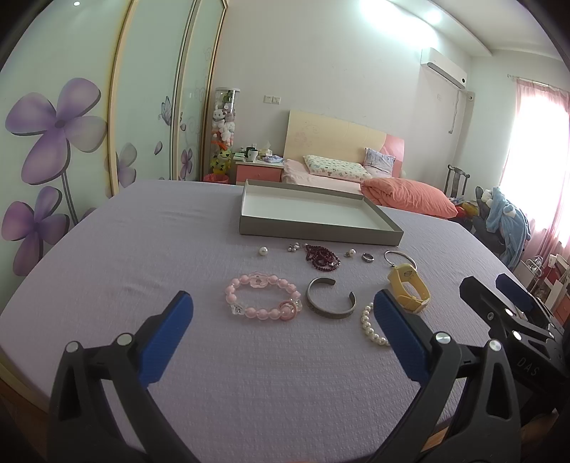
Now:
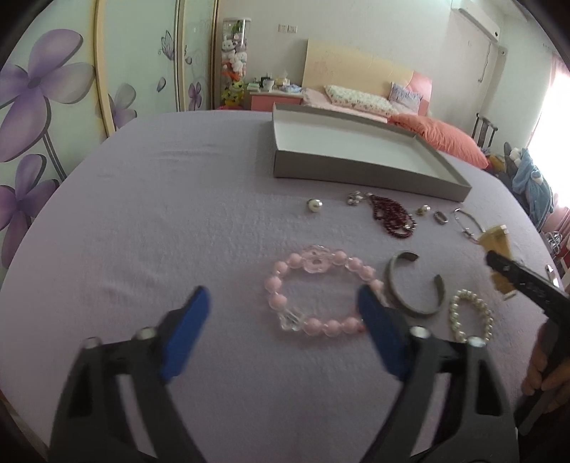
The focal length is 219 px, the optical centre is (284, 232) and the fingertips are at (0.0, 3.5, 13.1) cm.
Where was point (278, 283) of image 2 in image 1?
[232, 289]
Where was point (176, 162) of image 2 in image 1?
[173, 220]
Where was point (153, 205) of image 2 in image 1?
[159, 246]
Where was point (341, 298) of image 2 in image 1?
[272, 301]
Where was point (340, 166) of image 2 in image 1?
[289, 226]
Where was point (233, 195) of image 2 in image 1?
[212, 244]
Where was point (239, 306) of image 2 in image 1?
[208, 301]
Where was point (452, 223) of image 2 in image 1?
[380, 261]
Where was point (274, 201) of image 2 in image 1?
[237, 248]
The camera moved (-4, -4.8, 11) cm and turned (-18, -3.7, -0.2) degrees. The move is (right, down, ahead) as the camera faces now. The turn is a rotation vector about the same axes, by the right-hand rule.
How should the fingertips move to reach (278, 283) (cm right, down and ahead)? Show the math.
In image 1: (232, 289)
Lens distortion: small
Corrected for the turn = (232, 289) rotated by (18, 3.7, 0.2) degrees = (248, 219)
Shift in y = 219 - 283 = -64 px
Pixels from centre = 219 - 232 = -13 px
Depth = (focal length * move down - pixels from centre * move ahead) / shift = (219 * (-4.8) - (-13) * 11) / (-64) = (-1051.2 - (-143)) / (-64) = -908.2 / (-64) = 14.2 cm
Right of the camera = (x - centre x) * depth / focal length = (278 - 284) * 14.2 / 219 = -0.4 cm
Down from the camera = (y - centre y) * depth / focal length = (283 - 232) * 14.2 / 219 = 3.3 cm
Offset = (right, down, depth) - fingertips = (-0.4, 3.3, 14.2) - (0.0, 3.5, 13.1) = (-0.4, -0.2, 1.1) cm
Would closing now pinch that exact spot? maybe
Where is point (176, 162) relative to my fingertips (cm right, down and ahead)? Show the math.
In image 1: (173, 220)
Lens distortion: too large to triangulate
Estimated depth: about 24.9 cm
Right of the camera: about -13.9 cm
Down from the camera: about -9.1 cm
Offset = (right, down, depth) - fingertips = (-13.9, -9.1, 24.9) - (0.0, 3.5, 13.1) = (-13.9, -12.6, 11.8) cm
Would closing now pinch that exact spot? no
